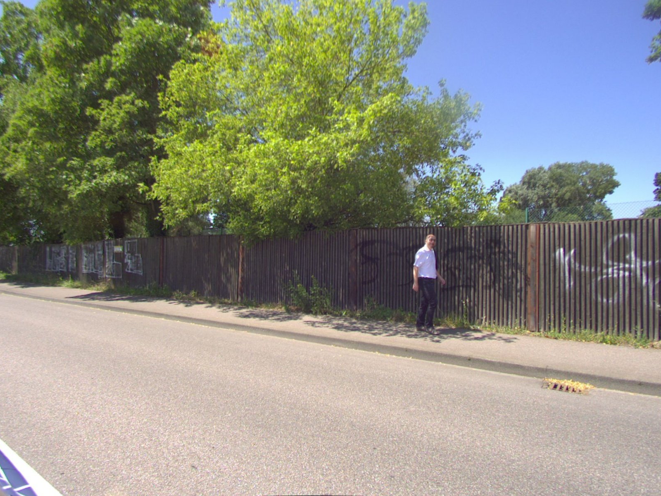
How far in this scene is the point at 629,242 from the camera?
718 centimetres

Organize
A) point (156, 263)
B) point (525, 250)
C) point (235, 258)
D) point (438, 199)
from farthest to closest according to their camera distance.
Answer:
point (156, 263), point (235, 258), point (438, 199), point (525, 250)

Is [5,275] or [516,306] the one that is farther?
[5,275]

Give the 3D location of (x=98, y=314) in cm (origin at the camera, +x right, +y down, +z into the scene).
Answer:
(-645, 180, 1120)

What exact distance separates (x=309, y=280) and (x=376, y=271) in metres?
2.02

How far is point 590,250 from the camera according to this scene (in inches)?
295

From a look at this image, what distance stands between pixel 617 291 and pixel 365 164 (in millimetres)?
5198

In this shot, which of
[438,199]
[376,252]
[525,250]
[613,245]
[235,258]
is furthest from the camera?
[235,258]

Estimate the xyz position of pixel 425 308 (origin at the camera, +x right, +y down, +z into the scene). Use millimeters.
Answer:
(1748, 1083, 7705)

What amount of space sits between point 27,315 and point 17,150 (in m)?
6.11

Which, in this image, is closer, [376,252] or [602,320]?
[602,320]

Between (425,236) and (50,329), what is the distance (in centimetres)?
816

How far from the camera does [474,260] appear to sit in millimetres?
8611

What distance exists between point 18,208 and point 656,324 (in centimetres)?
2261

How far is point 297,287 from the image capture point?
11.0 meters

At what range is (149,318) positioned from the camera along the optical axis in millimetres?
10606

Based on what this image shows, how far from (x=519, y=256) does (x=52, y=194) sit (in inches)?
608

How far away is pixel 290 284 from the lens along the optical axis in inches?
442

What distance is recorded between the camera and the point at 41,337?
774 centimetres

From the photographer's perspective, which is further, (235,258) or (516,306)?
(235,258)

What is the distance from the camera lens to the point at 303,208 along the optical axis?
29.4 feet

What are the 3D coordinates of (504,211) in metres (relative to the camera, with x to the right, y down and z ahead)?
(3.47, -0.72, 8.37)

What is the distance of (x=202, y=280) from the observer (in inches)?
526
